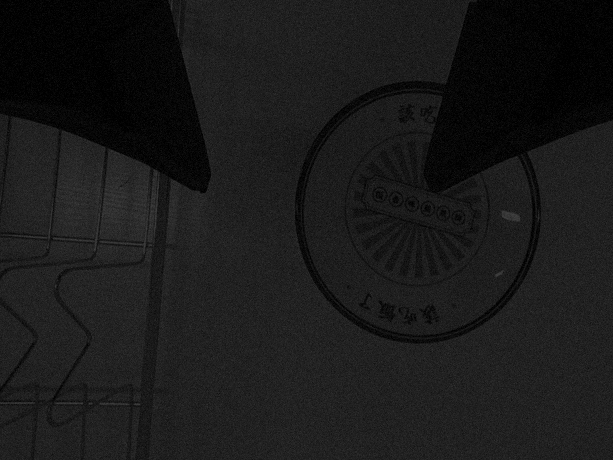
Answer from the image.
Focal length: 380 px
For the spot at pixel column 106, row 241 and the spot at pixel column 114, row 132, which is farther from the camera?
spot at pixel column 106, row 241
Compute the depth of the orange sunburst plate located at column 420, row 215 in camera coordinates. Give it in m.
0.303
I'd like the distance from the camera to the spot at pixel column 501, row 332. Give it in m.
0.319
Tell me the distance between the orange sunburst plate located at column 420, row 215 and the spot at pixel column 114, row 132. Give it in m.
0.258
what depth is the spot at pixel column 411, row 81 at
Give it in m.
0.287
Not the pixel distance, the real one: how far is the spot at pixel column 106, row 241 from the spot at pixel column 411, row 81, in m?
0.258
